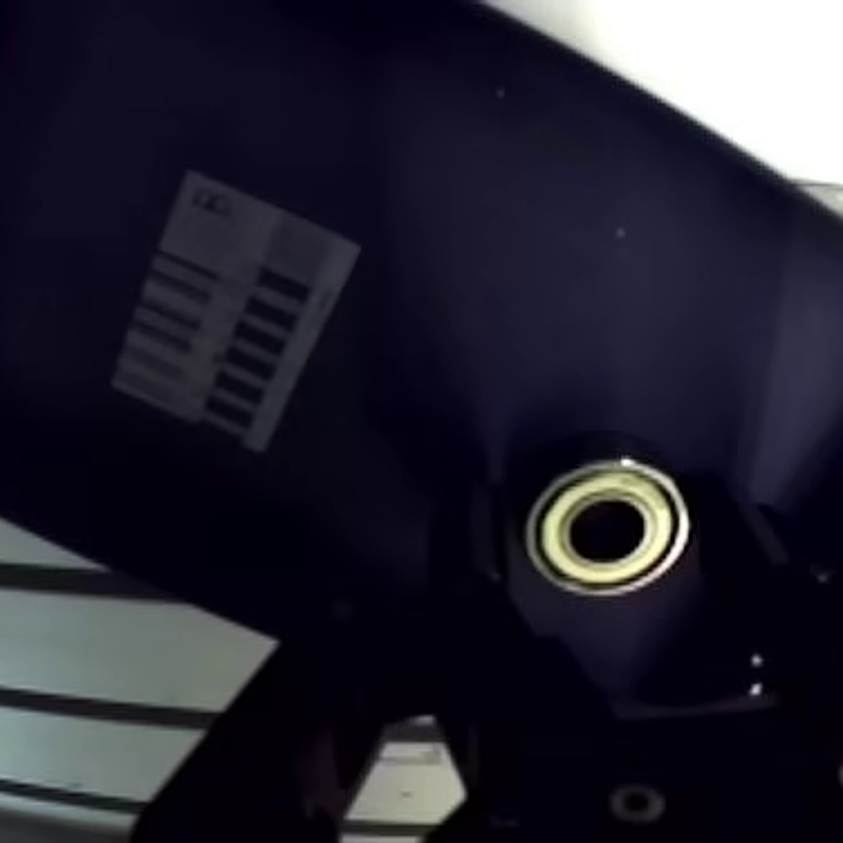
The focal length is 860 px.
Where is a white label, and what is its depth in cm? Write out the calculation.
Position in the image: (232, 310)
Edge pixels: (148, 276), (311, 351)
Size in the image = √((311 − 148)² + (351 − 276)²) = 179 px
Real size ≈ 3.6 cm
Distance from the camera = focal length × real size / size in the image = 860 × 3.6 / 179 = 17.3 cm
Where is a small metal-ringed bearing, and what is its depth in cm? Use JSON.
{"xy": [608, 527], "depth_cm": 18.1}
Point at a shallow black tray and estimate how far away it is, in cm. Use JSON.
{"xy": [25, 200], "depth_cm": 15.0}
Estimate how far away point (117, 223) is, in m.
0.153
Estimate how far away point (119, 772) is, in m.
0.245
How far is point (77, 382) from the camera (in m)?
0.169
